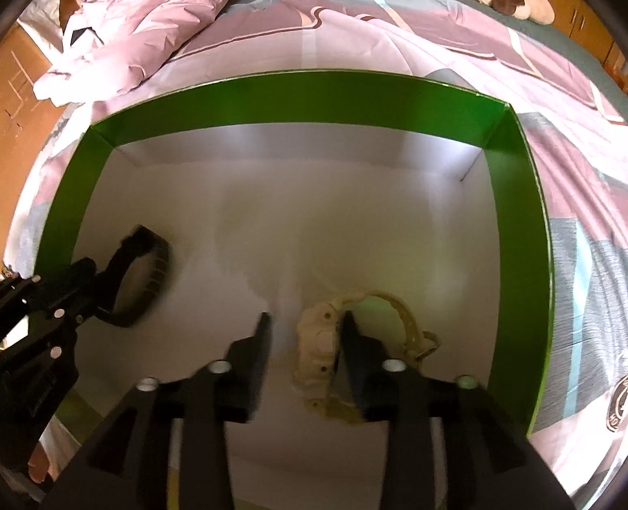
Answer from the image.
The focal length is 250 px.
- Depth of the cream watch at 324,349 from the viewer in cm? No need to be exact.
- About 9 centimetres from the camera.
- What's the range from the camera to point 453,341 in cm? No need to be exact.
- Estimated at 12 centimetres.
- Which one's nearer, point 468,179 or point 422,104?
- Going with point 422,104.
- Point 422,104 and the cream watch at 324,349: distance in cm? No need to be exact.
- It comes to 11 centimetres.
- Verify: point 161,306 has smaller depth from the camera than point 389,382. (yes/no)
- No
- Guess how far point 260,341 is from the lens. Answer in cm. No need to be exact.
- Roughly 9 centimetres.
